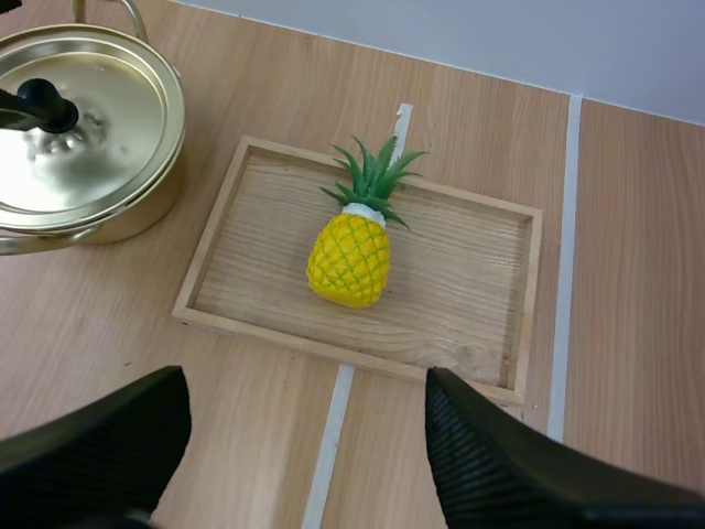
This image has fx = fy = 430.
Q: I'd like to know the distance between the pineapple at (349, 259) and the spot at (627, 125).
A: 33.0 cm
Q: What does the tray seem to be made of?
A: The tray seems to be made of wood.
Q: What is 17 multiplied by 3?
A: It's 51.
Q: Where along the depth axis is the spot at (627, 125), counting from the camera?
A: 41.5 cm
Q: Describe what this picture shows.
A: A toy pineapple lies on a shallow rectangular tray on a wood-grain table, with a gold-coloured lidded pot to the left and two dark gripper fingers at the bottom.
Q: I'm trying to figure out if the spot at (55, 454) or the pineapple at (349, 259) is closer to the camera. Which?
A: The spot at (55, 454)
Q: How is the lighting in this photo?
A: The lighting is fairly even and bright enough to see everything on the table clearly.
